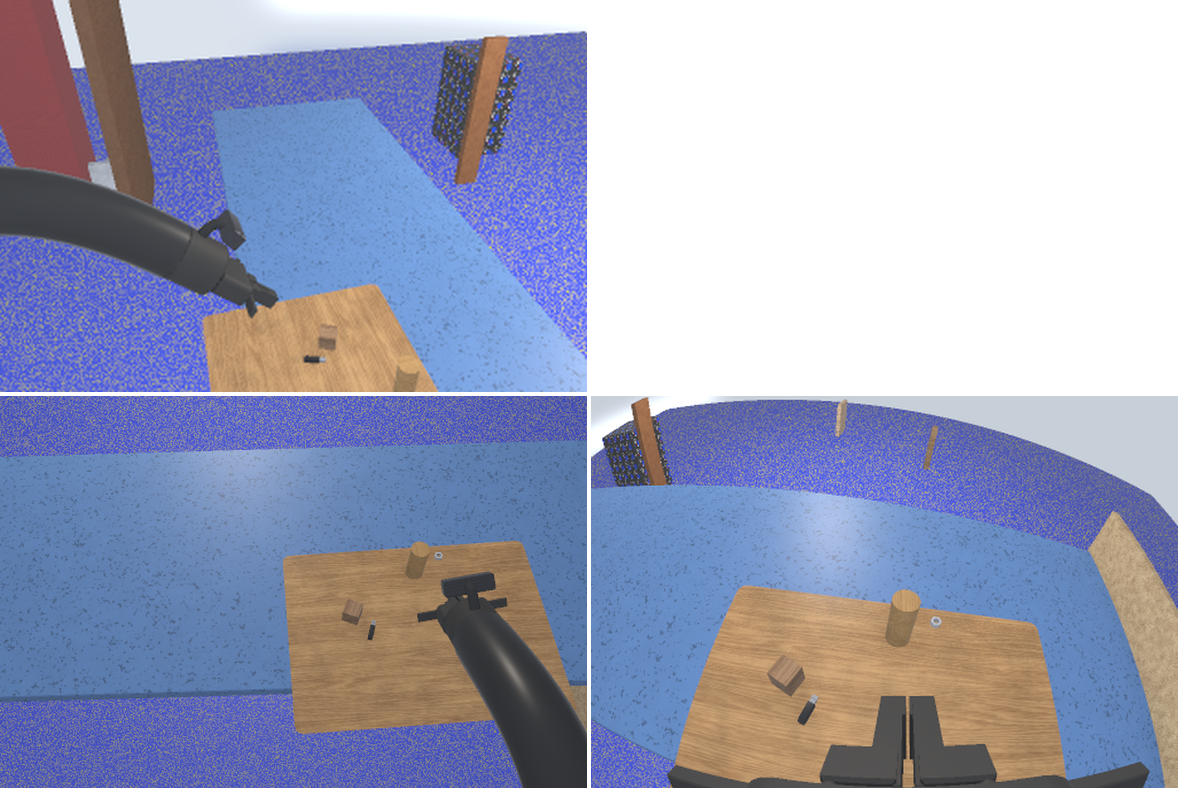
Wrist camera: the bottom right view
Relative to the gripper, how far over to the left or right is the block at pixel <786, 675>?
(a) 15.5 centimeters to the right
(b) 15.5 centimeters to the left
b

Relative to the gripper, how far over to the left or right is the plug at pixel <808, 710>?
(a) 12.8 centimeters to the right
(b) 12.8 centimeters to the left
b

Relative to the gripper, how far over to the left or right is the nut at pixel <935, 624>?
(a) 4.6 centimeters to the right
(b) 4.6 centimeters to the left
a

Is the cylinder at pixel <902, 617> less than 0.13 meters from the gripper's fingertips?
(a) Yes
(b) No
b

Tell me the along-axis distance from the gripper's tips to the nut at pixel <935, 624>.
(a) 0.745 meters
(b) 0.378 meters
b

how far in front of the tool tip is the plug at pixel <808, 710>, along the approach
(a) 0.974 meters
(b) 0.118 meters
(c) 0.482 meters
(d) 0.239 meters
d

